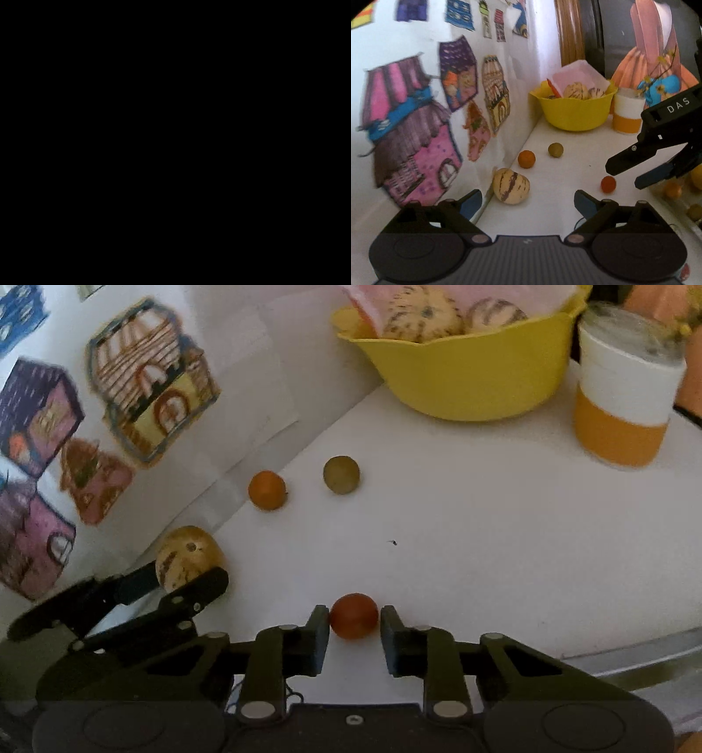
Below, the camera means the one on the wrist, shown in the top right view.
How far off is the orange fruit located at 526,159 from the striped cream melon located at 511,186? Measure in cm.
~8.6 cm

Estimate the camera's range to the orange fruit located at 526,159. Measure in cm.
~26.7 cm

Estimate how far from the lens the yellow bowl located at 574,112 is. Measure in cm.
~31.4 cm

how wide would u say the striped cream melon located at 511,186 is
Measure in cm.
~4.8 cm

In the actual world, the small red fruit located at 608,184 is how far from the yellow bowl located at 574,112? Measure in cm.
~17.1 cm

